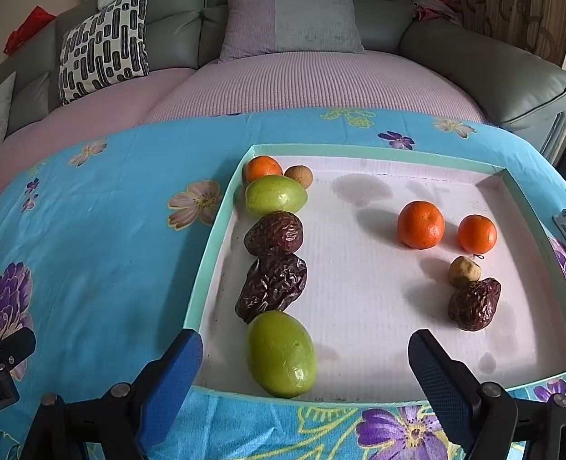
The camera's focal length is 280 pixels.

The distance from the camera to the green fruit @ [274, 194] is 9 inches.
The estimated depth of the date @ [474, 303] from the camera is 6 inches.
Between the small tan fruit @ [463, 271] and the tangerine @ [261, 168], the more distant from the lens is the tangerine.
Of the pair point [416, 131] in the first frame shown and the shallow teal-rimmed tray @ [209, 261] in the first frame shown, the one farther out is point [416, 131] in the first frame shown.
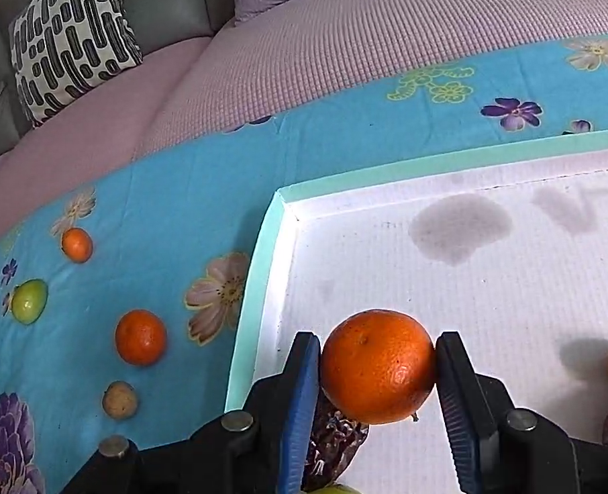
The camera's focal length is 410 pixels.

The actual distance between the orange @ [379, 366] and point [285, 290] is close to 6 inches.
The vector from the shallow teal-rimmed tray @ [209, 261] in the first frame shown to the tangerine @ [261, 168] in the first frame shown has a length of 4 inches.
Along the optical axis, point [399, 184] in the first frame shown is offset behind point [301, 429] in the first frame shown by 5 inches.
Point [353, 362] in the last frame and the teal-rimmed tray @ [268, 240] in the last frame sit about 6 inches from each other.
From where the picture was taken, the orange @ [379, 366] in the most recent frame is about 4 inches away.
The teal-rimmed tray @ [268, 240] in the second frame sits 10 inches from the camera.
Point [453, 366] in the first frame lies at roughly 3 inches from the camera.
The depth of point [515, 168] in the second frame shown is 9 inches.
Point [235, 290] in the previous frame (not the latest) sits 8 inches from the camera.
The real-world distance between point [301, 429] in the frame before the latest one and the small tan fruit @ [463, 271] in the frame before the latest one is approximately 6 inches.
